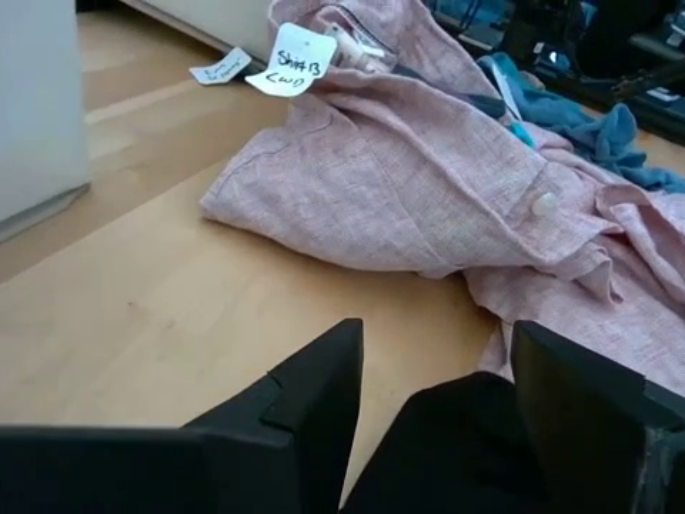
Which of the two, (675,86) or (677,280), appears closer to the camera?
(677,280)

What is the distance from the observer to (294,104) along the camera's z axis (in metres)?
0.277

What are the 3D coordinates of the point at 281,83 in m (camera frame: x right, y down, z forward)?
(-0.032, -0.093, 0.252)

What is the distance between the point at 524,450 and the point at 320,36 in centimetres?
22.6

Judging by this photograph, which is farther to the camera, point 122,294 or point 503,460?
point 122,294

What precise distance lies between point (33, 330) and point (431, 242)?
0.168 metres

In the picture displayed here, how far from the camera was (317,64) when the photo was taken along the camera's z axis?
0.822 ft

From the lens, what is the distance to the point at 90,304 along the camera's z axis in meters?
0.204

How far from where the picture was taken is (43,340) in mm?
187

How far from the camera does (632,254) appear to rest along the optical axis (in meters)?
0.254

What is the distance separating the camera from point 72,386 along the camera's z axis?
0.574 ft

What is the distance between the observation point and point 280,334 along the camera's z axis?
0.212 m

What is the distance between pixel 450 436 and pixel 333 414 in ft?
0.357

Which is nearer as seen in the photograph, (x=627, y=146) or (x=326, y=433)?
(x=326, y=433)

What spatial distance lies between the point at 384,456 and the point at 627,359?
0.132 m

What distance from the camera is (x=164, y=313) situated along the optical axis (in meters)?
0.208

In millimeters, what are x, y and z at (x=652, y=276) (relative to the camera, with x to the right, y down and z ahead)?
(178, 11, 250)

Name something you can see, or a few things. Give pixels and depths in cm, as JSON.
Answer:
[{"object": "white paper tag", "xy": [290, 64], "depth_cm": 25.7}]
